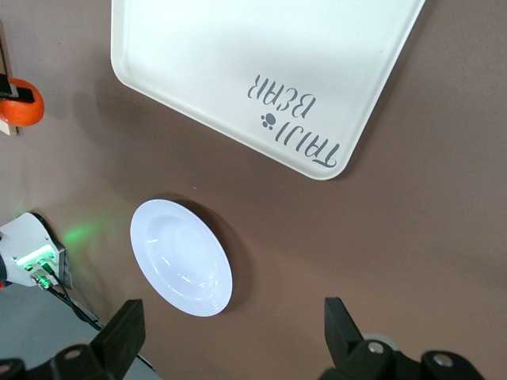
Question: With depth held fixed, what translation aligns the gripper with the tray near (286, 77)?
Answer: Correction is 0.05 m to the right and 0.17 m up.

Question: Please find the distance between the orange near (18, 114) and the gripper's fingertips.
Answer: Looks like 0.45 m.

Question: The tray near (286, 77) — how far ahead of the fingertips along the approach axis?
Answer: Close to 0.20 m.

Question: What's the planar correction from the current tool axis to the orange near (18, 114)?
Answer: The alignment correction needed for the orange near (18, 114) in the end effector's frame is 0.32 m to the left and 0.14 m up.

